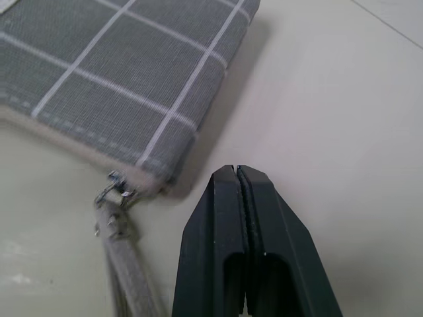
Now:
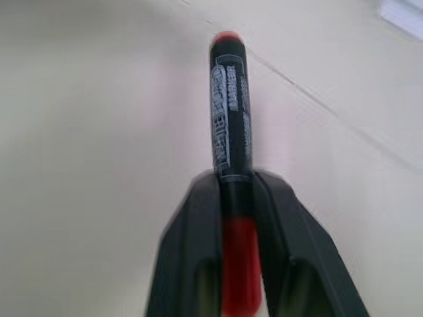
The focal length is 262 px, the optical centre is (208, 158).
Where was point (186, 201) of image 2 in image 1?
on the gripper
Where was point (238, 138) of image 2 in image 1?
moved
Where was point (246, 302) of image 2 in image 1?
moved
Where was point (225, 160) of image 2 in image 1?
moved
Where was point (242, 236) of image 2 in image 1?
moved
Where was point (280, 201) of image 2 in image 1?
on the gripper
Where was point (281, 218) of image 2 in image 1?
on the gripper
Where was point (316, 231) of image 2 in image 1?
on the gripper
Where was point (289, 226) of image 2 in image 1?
on the gripper
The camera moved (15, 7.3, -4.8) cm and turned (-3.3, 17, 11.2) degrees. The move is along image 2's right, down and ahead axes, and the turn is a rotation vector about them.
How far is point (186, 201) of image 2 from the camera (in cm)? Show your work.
In image 1: it moves with the camera, so can't triangulate
Estimated depth: about 7.4 cm
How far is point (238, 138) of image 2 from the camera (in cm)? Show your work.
In image 1: it moved, so can't triangulate
Estimated depth: about 9.6 cm
